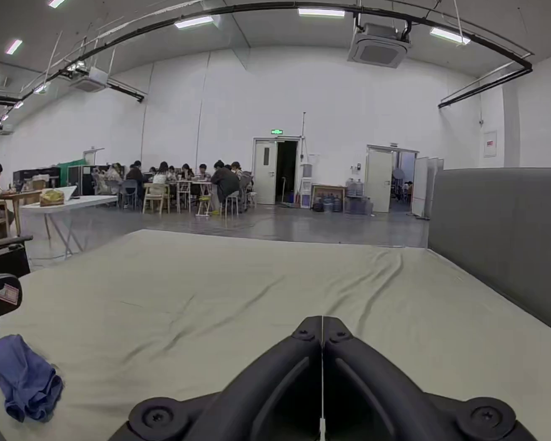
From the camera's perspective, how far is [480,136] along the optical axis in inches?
233.22

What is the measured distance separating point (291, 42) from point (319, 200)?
5.342 m

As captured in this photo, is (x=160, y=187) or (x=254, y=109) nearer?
(x=160, y=187)

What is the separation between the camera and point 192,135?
7.637m

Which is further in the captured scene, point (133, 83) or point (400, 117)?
point (133, 83)

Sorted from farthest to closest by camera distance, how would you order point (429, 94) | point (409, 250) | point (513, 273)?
point (429, 94)
point (409, 250)
point (513, 273)

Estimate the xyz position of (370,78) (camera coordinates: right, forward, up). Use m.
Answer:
(2.879, 6.382, 4.644)

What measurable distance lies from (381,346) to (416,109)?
8.224 metres

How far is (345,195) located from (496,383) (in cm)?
667.8

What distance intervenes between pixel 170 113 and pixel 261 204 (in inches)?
185.84

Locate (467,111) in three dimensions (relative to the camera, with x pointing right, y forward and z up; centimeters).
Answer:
(647.9, 585.1, 394.9)

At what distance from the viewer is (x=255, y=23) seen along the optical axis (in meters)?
5.401

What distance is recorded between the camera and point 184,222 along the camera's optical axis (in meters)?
4.577

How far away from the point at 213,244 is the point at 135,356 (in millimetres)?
907

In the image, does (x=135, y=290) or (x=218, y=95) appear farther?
(x=218, y=95)

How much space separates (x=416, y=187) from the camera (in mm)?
6303

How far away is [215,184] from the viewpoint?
507.4cm

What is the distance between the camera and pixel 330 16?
4.757m

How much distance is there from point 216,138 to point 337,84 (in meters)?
4.275

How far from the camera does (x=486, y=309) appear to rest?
0.536 meters

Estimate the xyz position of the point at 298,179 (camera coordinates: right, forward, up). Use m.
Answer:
(0.684, 7.250, 1.277)

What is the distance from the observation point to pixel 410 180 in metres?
7.229

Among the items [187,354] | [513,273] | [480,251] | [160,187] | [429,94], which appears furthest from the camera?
[429,94]
